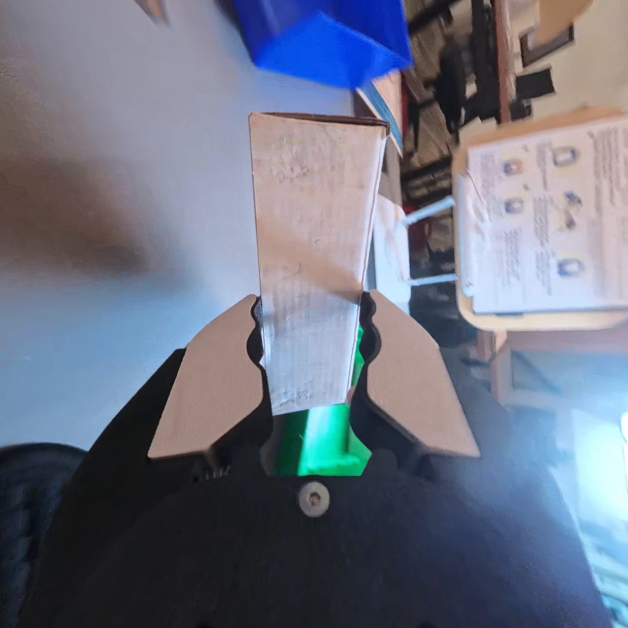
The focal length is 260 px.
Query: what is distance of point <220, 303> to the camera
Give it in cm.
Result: That's 27.8 cm.
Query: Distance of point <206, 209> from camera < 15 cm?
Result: No
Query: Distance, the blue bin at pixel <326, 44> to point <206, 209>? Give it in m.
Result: Around 0.249 m, point to point.
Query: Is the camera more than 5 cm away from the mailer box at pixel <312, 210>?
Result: Yes
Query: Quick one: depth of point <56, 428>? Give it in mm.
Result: It's 181 mm away.
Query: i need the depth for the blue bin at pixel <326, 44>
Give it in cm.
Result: Depth: 31.2 cm.
